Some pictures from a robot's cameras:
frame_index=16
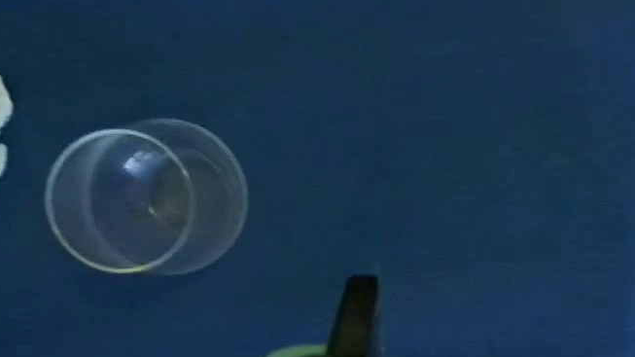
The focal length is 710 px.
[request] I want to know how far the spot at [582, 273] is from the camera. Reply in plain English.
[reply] Somewhere near 45.0 centimeters.
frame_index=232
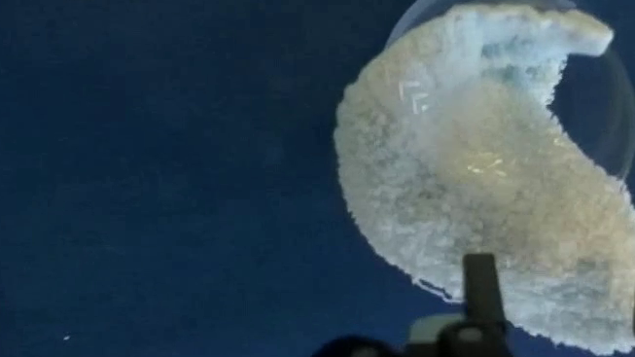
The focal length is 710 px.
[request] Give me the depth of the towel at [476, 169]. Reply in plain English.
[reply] Looks like 18.5 centimeters.
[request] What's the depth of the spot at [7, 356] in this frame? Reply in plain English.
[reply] It's about 37.6 centimeters away.
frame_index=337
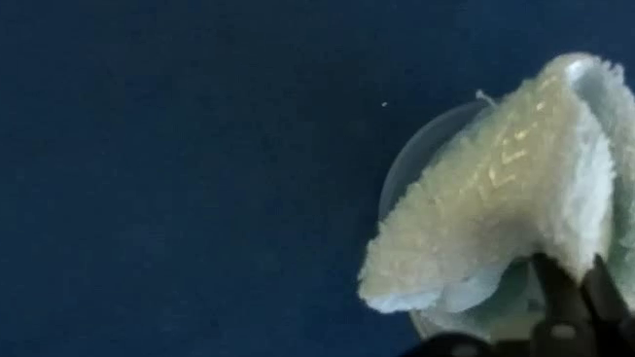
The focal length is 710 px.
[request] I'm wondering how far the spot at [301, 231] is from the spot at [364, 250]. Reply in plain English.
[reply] Close to 2.8 centimeters.
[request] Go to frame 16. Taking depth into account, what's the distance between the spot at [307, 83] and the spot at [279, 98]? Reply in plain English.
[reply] My estimate is 2.0 centimeters.
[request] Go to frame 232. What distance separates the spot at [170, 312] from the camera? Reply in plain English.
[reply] Roughly 35.7 centimeters from the viewpoint.
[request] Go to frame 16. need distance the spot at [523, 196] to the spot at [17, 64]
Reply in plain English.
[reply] About 32.6 centimeters, straight-line.
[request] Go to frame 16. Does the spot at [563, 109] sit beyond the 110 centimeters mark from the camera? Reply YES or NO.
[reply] NO
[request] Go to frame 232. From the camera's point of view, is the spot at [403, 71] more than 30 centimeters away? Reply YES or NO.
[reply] NO
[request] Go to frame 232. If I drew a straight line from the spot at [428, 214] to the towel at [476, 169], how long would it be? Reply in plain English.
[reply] It comes to 1.7 centimeters.
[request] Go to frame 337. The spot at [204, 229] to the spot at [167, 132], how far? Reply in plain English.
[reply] Approximately 4.3 centimeters.
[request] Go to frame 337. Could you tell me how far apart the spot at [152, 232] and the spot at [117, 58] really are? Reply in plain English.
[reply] About 7.2 centimeters.
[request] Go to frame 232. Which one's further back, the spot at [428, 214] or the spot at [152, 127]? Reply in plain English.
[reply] The spot at [152, 127] is the more distant one.
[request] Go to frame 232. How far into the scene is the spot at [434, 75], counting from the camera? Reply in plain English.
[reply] Depth: 18.7 centimeters.
